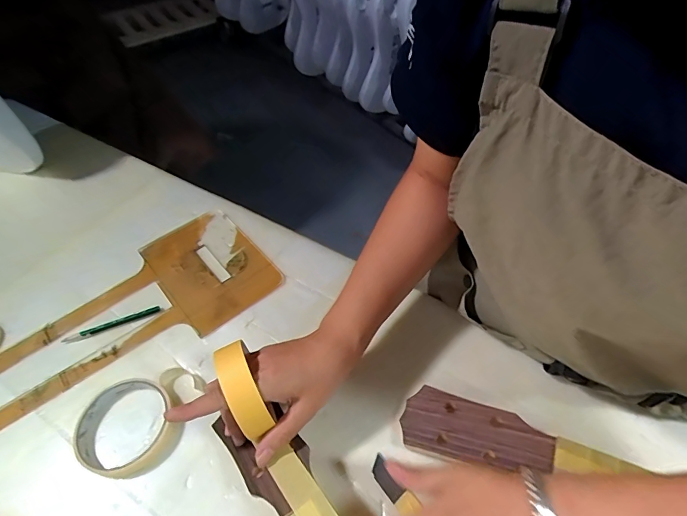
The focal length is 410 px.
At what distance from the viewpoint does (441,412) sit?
37.8 cm

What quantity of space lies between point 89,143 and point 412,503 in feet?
2.38

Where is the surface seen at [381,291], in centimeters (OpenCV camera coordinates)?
(3.5, 3.1, 37.9)

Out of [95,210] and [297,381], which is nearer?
[297,381]

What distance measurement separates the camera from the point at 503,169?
0.755 feet

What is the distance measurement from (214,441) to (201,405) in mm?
86

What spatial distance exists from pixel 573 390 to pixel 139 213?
23.18 inches

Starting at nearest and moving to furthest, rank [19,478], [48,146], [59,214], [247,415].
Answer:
[247,415]
[19,478]
[59,214]
[48,146]

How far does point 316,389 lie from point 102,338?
272mm

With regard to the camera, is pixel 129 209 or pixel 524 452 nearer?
pixel 524 452

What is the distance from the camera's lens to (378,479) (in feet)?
1.20

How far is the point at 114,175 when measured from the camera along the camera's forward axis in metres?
0.61

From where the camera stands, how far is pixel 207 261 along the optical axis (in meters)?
0.52

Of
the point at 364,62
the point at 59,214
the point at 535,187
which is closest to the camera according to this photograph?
the point at 535,187

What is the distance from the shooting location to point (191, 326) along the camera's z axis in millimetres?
461

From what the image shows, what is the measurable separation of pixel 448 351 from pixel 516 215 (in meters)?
0.24

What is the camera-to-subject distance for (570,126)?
0.19m

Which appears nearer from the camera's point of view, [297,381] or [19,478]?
[297,381]

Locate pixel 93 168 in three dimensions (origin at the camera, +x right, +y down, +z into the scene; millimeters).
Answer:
(-400, -144, 657)

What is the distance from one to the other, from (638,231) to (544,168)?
0.05 m

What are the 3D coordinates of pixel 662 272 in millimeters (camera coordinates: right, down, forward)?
(143, 6, 184)

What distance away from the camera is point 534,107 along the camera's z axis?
0.664 ft

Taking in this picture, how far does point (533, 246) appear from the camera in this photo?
236 millimetres
